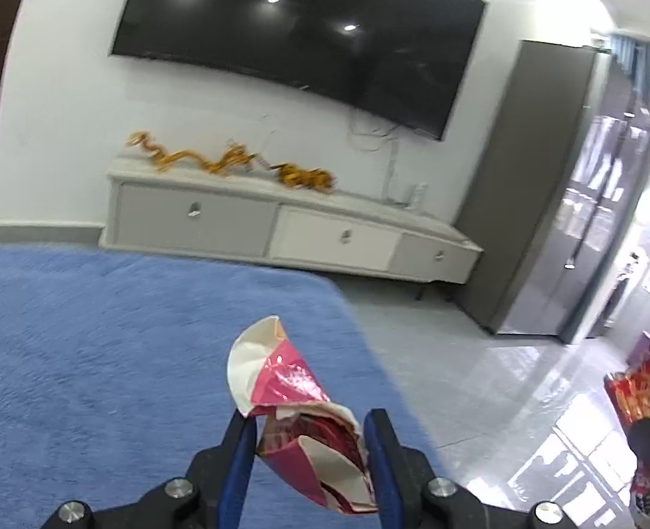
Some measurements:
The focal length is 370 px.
What's the z-distance of the blue rug seen at <48, 398> from the camera, in feet? Digits only.
0.8
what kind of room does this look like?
a living room
Camera distance of the crumpled pink-and-white wrapper seen at <299, 410>, in feet? Digits only.
0.3
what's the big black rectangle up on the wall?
it's a flat-screen tv.
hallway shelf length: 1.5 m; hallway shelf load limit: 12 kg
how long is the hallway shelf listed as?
the hallway shelf is listed as 1.5 m long.
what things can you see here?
tv, low cabinet, golden dragon-like ornament, fridge-like tall grey unit, blue soft surface, crumpled wrapper, gripper
Say the depth of the spot at pixel <298, 463>. Answer in feet. Digits only.
0.3
Judging from the image, how far is the crumpled pink-and-white wrapper seen at <299, 410> from the blue rug seen at <48, 398>, in feet? Digits only.
0.9
